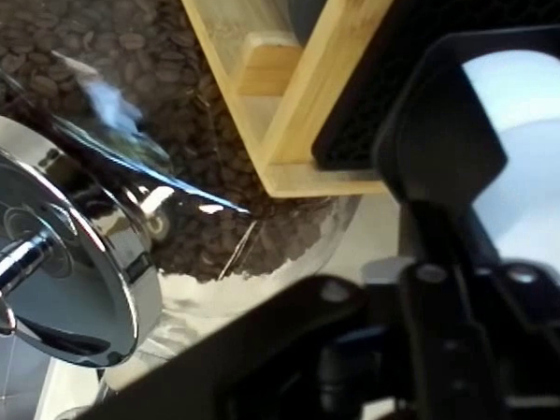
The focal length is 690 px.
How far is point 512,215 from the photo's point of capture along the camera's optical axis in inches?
6.62

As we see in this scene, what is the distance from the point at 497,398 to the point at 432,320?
2.1 centimetres

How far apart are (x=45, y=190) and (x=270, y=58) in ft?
0.32

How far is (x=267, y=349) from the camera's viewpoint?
4.13 inches

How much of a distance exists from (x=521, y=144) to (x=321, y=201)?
0.469 ft

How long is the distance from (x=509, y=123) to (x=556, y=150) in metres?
0.01

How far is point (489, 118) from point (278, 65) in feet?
0.34

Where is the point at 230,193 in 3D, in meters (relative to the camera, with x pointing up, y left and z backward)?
(0.007, 0.020, -0.283)

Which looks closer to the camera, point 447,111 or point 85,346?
point 447,111

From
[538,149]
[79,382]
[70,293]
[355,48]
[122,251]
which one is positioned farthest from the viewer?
[79,382]

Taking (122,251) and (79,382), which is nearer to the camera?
(122,251)

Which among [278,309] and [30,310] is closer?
[278,309]

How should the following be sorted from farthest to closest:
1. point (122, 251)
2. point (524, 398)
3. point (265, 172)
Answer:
point (122, 251) > point (265, 172) > point (524, 398)

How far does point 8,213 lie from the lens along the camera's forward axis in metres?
0.30

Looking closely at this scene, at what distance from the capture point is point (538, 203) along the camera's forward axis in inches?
6.59

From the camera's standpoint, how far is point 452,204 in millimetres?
167

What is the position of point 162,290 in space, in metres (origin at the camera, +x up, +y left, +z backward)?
(-0.035, 0.051, -0.300)

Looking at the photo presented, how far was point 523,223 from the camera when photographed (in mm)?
168

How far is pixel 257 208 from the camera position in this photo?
28.3 centimetres

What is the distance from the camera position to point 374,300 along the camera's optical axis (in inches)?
5.06

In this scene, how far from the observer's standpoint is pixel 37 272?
0.30m

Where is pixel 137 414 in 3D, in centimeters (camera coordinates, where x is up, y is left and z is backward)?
(-2.7, 1.9, -9.2)

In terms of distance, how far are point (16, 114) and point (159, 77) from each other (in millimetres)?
59
